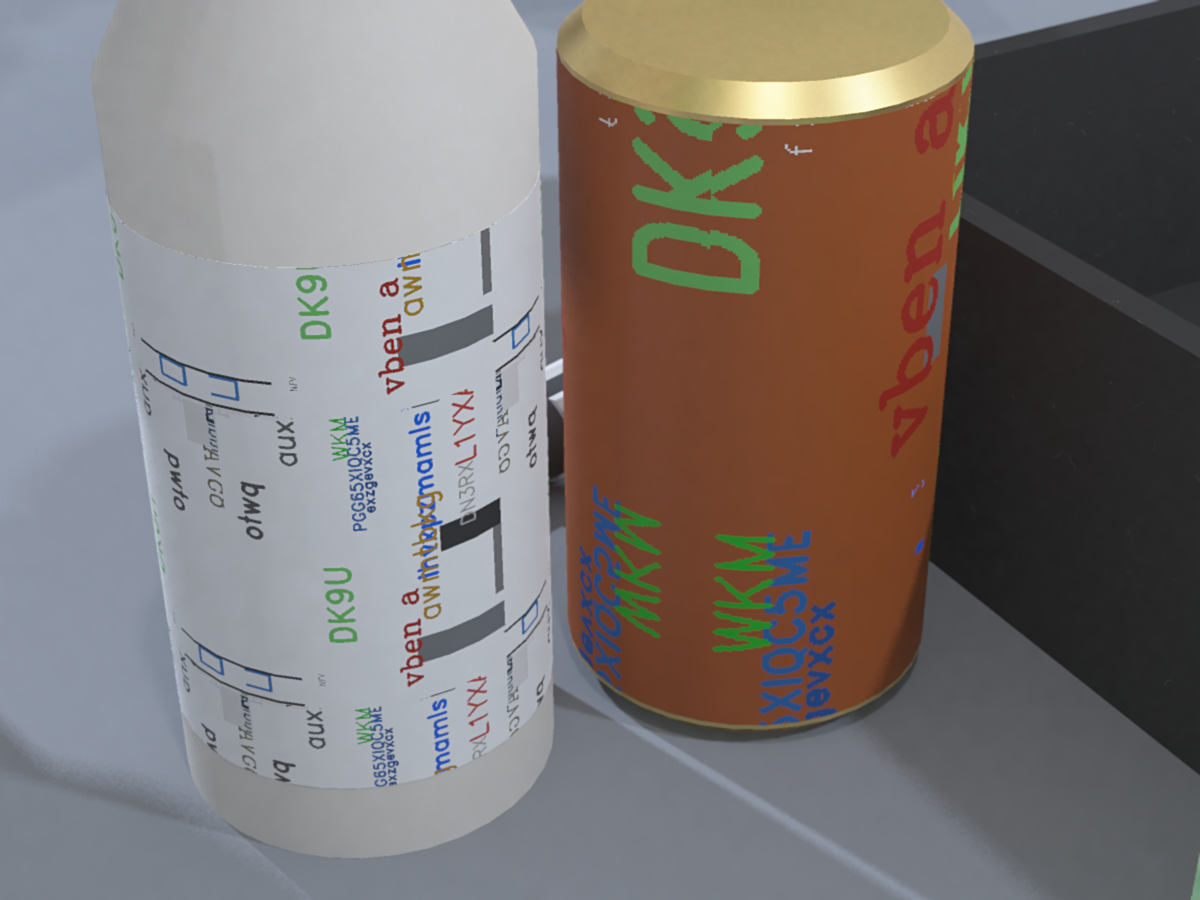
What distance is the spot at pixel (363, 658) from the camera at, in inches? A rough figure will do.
13

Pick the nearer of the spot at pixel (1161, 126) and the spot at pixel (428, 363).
spot at pixel (428, 363)

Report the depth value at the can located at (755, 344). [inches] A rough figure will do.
13

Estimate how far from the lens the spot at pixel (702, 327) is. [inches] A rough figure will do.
13

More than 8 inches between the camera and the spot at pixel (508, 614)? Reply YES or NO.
YES

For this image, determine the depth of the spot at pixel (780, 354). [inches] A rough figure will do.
13

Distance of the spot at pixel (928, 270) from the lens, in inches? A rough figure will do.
13

